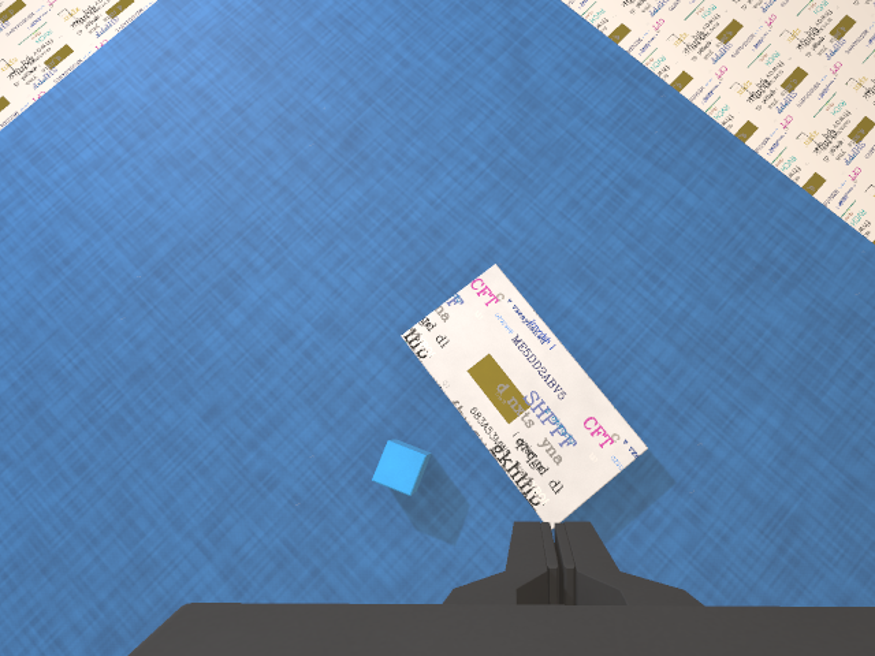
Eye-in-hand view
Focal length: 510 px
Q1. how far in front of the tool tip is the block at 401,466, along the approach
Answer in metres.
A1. Approx. 0.255 meters

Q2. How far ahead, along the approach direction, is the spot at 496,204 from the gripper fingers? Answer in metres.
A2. Approx. 0.337 meters

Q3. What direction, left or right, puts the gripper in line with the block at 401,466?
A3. Left

